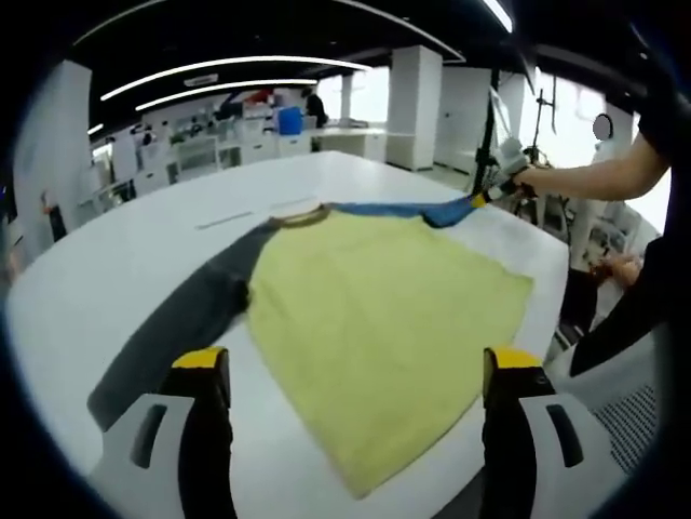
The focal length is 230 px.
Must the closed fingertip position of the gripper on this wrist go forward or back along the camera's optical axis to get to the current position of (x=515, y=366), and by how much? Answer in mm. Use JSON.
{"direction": "back", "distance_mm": 51}

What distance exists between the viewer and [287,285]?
0.915 feet

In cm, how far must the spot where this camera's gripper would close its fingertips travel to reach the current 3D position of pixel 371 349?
9.8

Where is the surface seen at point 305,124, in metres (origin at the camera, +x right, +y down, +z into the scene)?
(-0.868, -2.251, 3.484)

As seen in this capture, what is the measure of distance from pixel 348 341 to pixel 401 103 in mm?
4643

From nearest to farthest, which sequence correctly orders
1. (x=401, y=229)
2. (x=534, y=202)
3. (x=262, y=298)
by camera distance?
1. (x=262, y=298)
2. (x=401, y=229)
3. (x=534, y=202)

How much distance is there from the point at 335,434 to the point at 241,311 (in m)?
0.17

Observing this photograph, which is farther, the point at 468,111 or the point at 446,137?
the point at 446,137

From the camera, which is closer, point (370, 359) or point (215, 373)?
point (215, 373)

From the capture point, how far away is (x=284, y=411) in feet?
0.50

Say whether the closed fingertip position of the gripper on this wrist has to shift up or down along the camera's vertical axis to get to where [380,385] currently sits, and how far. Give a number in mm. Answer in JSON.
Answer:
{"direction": "down", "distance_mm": 65}

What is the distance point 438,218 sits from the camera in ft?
1.52

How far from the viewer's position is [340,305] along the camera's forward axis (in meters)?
0.26

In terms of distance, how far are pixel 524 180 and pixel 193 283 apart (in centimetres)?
62.1

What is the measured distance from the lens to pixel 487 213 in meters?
0.54

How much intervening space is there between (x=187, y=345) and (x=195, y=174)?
7.193 feet

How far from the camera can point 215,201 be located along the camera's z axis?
1.762 ft

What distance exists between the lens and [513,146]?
1.140 ft

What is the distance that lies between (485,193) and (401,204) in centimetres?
20.6

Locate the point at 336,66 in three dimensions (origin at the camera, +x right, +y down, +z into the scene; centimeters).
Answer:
(-49.7, -503.3, 462.6)

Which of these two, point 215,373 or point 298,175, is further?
point 298,175

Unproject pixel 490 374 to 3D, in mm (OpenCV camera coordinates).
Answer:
(60, 53, 77)

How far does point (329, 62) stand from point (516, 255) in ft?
19.96

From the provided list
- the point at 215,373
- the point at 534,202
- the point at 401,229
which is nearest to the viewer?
the point at 215,373

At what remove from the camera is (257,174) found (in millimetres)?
751

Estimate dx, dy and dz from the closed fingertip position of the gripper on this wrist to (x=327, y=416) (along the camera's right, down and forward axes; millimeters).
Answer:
(-20, 82, 28)

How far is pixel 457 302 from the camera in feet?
0.88
